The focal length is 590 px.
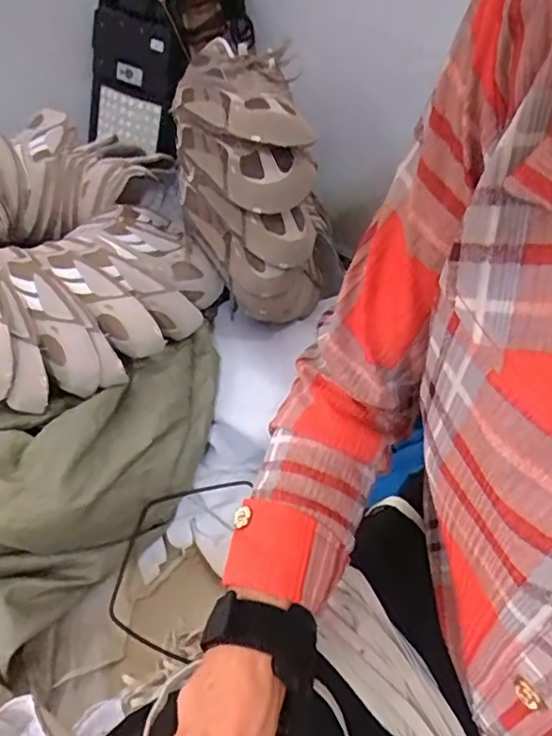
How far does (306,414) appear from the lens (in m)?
0.340

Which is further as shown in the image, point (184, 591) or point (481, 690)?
point (184, 591)

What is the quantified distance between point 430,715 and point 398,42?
1.263 metres

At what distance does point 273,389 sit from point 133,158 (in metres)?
0.438

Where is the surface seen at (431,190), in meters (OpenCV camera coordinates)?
(0.067, -0.076, 0.252)

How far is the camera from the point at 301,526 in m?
0.314

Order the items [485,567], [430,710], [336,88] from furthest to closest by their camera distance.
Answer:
[336,88] → [430,710] → [485,567]

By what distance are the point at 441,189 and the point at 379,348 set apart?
3.60 inches

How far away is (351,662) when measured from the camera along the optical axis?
0.361 meters

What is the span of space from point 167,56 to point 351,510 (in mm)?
1170

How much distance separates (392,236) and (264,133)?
45.3cm

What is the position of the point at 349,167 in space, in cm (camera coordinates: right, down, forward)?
(16.0, -43.5, 127.5)

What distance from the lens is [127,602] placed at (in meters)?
0.796

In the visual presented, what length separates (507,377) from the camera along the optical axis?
203 millimetres

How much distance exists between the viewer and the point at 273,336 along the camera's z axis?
3.194 feet

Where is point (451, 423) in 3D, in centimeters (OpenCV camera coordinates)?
(7.0, 2.2, 23.3)

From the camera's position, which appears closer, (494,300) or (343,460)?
(494,300)

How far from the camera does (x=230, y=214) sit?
30.68 inches

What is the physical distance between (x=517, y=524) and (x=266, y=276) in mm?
653

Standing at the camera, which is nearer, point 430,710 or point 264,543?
point 264,543

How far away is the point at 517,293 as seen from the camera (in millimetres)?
201

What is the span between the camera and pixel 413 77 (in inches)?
51.39

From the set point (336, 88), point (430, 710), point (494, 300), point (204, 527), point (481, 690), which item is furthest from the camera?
point (336, 88)
